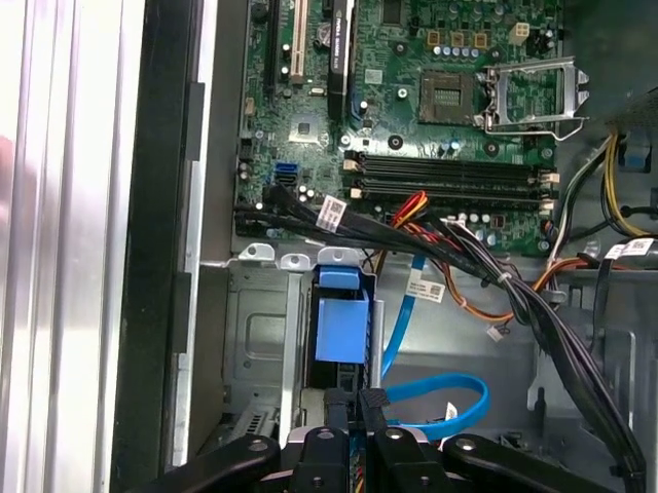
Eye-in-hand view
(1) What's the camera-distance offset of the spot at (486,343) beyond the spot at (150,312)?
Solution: Around 17.2 cm
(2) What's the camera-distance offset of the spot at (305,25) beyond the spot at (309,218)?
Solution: Around 6.0 cm
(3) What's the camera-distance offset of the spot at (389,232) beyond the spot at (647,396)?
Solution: Around 6.6 cm
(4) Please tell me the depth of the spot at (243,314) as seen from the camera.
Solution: Around 32.5 cm
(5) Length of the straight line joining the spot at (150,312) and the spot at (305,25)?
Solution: Around 25.4 cm
